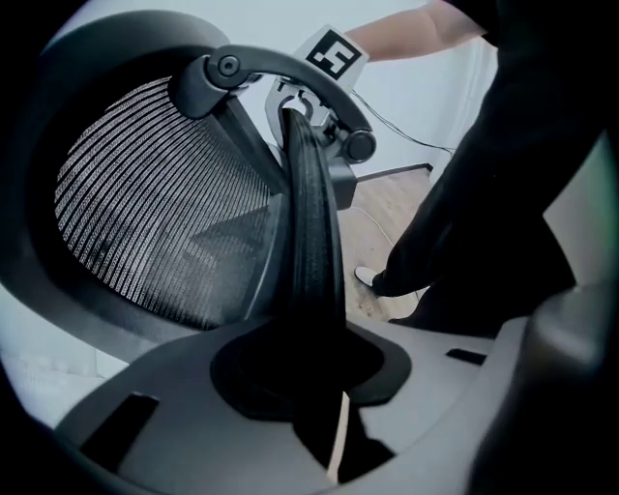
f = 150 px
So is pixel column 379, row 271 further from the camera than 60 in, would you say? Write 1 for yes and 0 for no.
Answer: 0
